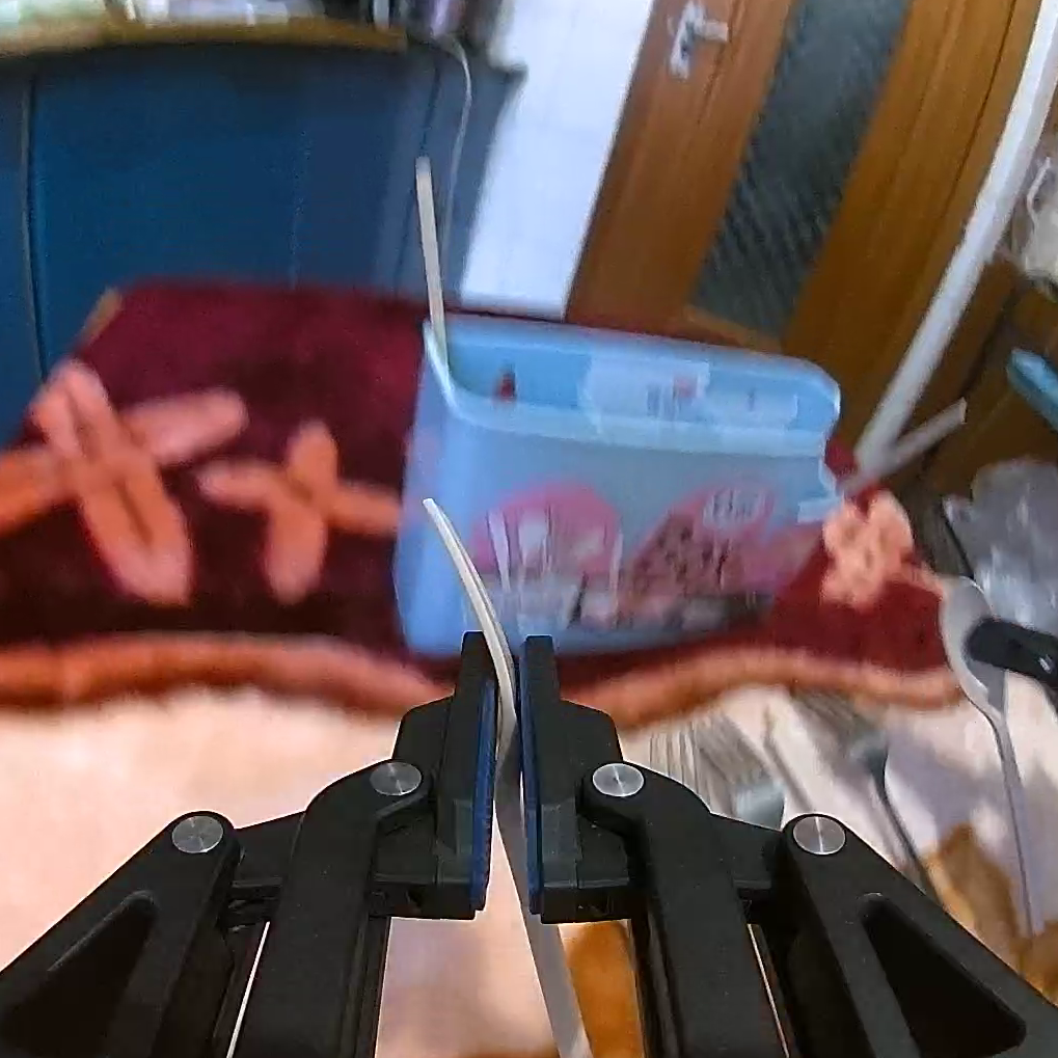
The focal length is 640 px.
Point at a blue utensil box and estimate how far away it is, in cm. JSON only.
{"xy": [612, 502], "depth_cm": 21.0}
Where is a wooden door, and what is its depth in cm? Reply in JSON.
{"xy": [819, 65], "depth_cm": 106.5}
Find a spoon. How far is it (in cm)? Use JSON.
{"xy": [966, 622], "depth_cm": 21.3}
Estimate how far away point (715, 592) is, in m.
0.266
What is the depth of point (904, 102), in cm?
104.3
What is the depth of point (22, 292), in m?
0.483
